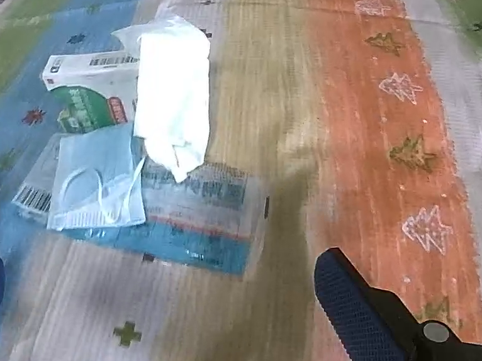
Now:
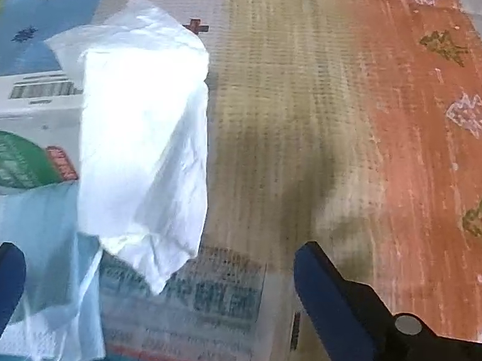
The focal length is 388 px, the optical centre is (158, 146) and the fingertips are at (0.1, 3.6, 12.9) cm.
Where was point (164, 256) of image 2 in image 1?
[183, 159]
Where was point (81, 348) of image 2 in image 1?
[130, 217]
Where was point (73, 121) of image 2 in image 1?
[131, 77]
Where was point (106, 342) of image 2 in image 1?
[146, 213]
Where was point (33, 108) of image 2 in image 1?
[105, 70]
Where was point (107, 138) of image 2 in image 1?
[153, 84]
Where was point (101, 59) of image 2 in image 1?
[151, 41]
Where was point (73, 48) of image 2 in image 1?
[131, 35]
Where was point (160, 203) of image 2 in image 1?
[185, 126]
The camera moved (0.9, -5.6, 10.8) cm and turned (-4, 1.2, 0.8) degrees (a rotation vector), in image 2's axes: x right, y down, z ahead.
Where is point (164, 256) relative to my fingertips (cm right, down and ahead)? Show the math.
Same point in image 1: (183, 159)
Lens distortion: small
Corrected for the turn = (183, 159) rotated by (4, -1.2, -0.8) degrees = (175, 132)
Parallax in y = 132 − 256 = -124 px
Pixels from centre = 132 − 146 = -14 px
Depth = (focal length × move down − pixels from centre × move ahead) ÷ parallax = (388 × (-5.6) − (-14) × 10.8) ÷ (-124) = (-2172.8 − (-151.2)) ÷ (-124) = -2021.6 ÷ (-124) = 16.3 cm
Right of the camera ≈ 0.3 cm
Down from the camera ≈ 4.8 cm
From the fingertips = (right, down, depth) − fingertips = (0.3, 4.8, 16.3) − (0.1, 3.6, 12.9) = (0.2, 1.2, 3.4) cm
Would closing now pinch that exact spot? no
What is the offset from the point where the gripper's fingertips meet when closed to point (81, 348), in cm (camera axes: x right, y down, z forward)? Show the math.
Same point in image 1: (130, 217)
Lens distortion: too large to triangulate
Estimated depth ≈ 14.5 cm
Right of the camera ≈ -3.3 cm
Down from the camera ≈ 8.5 cm
From the fingertips = (right, down, depth) − fingertips = (-3.3, 8.5, 14.5) − (0.1, 3.6, 12.9) = (-3.4, 4.9, 1.6) cm
Would closing now pinch that exact spot? no
